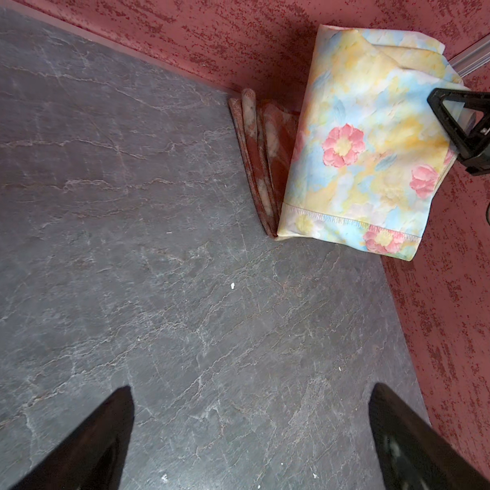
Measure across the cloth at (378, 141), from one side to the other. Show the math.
Physical size ≈ 18.5 cm
Edge pixels: (298, 125), (454, 157)
Size in pixels = √((454 − 298)² + (157 − 125)²) = 159 px
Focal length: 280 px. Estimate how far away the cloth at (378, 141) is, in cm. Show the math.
Distance = focal length × physical size / size in pixels = 280 × 18.5 / 159 = 32.6 cm
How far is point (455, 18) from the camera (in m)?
0.453
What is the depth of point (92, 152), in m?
0.273
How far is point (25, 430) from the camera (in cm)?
19.1
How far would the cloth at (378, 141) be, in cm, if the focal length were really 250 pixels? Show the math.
Distance = focal length × physical size / size in pixels = 250 × 18.5 / 159 = 29.1 cm
